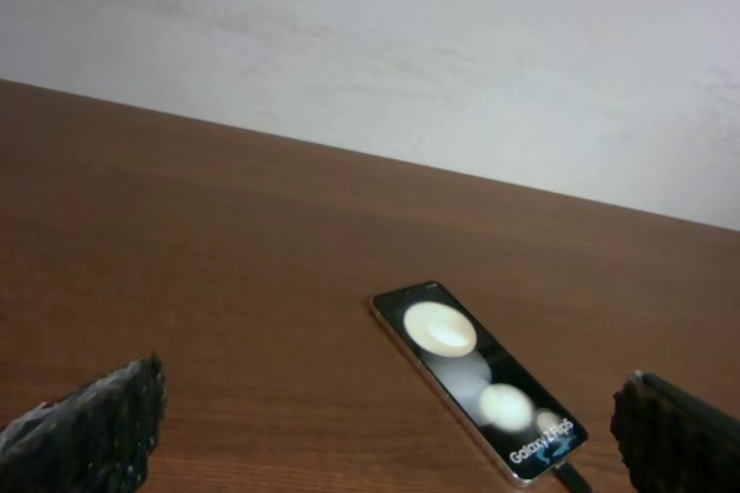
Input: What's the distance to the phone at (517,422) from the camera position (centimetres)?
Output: 30.8 centimetres
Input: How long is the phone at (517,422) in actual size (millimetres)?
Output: 163 millimetres
